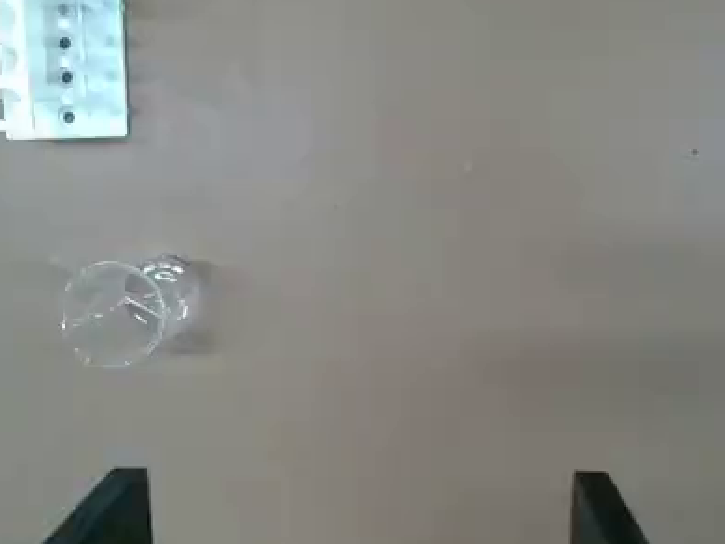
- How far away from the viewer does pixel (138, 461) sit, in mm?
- roughly 646 mm
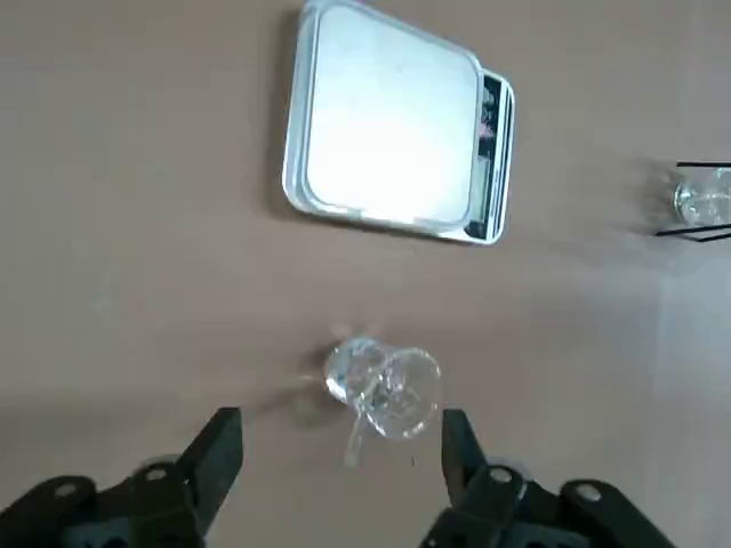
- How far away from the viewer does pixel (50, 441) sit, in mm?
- roughly 251 mm
